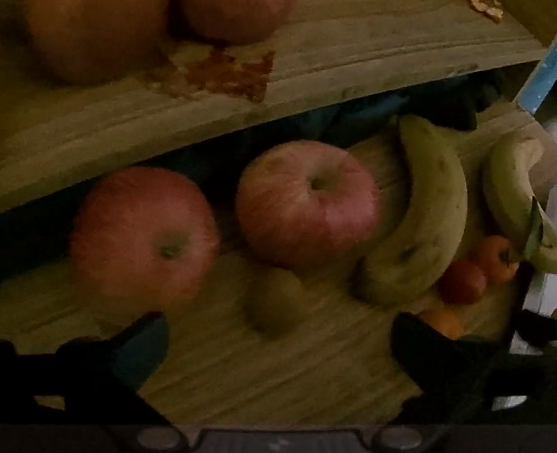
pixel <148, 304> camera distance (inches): 6
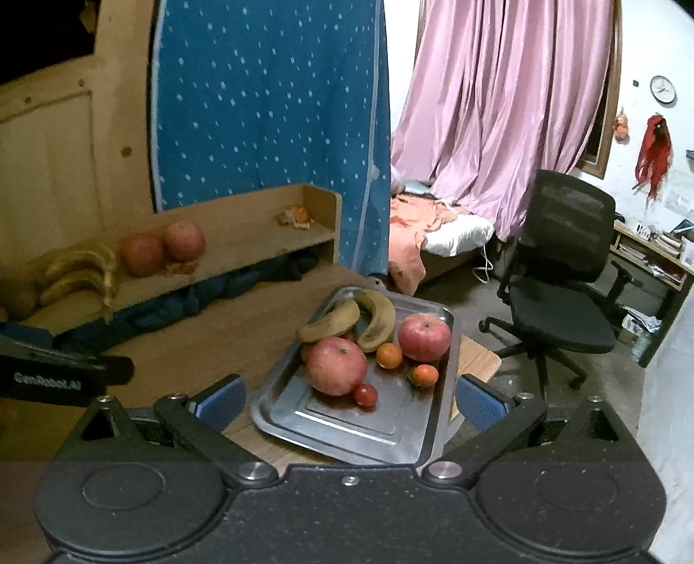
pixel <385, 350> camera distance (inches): 16
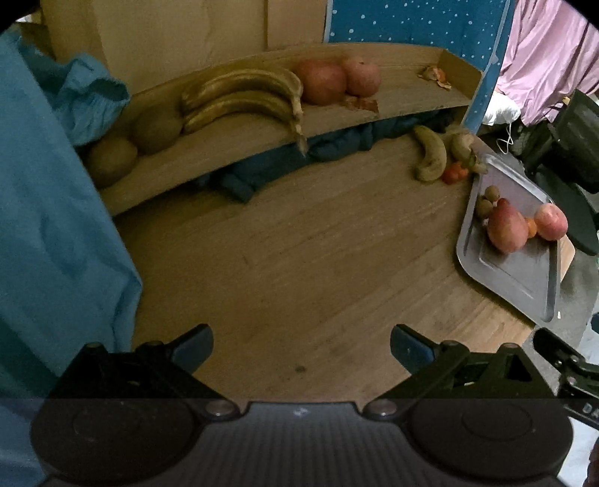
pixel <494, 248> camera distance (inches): 13
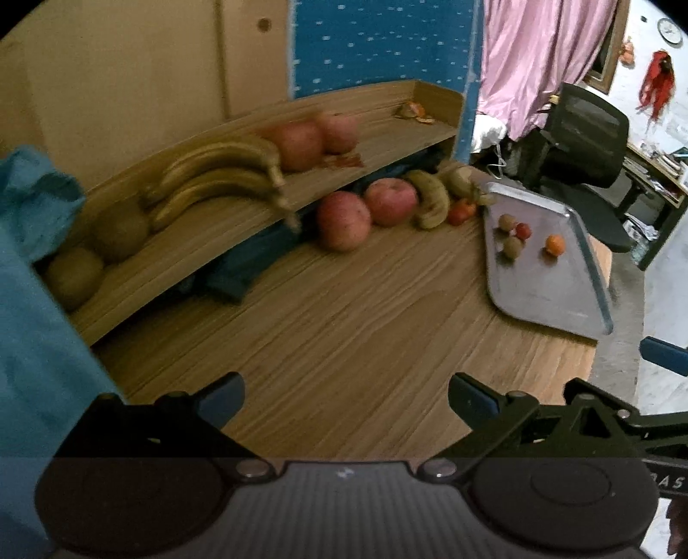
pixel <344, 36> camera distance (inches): 13
